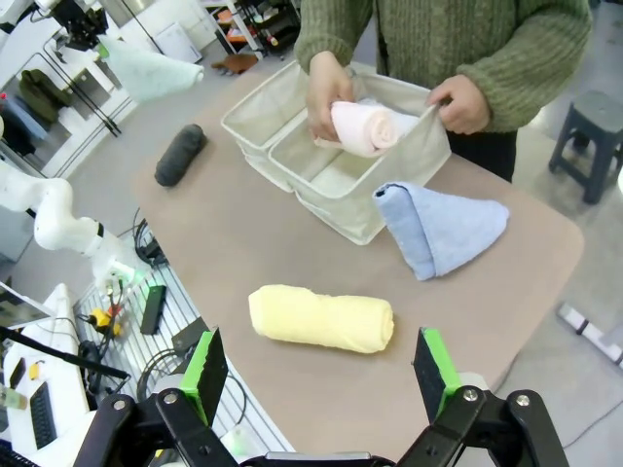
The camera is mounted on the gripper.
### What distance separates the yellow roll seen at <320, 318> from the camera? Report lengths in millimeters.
Approx. 518 mm.

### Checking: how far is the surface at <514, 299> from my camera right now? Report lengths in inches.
Approx. 19.0 in.

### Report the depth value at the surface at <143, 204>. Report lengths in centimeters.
Approx. 99.4 cm.

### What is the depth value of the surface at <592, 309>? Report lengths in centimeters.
Approx. 112.9 cm.

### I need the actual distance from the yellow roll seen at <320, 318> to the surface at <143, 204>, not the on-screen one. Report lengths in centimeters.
Approx. 74.8 cm.

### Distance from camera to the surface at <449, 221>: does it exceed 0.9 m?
No.

